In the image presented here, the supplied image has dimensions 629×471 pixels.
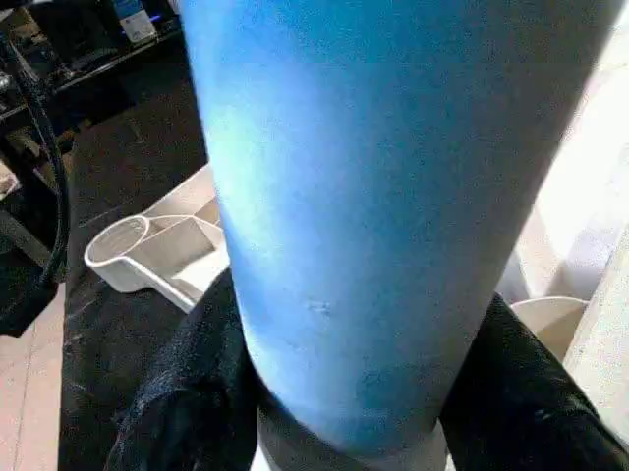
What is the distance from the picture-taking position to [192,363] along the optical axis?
2.64 inches

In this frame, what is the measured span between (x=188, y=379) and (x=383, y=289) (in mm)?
37

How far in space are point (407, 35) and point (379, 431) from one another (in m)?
0.066

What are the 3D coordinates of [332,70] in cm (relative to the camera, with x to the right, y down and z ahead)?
(0.2, -1.6, 3.6)

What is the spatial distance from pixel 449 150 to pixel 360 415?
5.0 centimetres

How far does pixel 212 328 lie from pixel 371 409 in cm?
3.3

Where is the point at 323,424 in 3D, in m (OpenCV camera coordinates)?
(0.002, 0.034, 0.071)

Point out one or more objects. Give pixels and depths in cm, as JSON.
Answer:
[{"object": "leg", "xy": [373, 196], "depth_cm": 4.3}]

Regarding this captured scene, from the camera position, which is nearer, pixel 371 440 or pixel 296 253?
pixel 296 253

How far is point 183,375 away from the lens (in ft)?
0.213

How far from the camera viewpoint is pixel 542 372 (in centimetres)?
6.9

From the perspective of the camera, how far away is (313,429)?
7.3 cm

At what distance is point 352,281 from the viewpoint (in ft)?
0.164

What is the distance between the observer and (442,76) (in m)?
0.035

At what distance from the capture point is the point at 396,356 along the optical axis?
2.33 inches

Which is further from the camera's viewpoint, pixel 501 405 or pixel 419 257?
pixel 501 405

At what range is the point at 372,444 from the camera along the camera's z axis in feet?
0.247
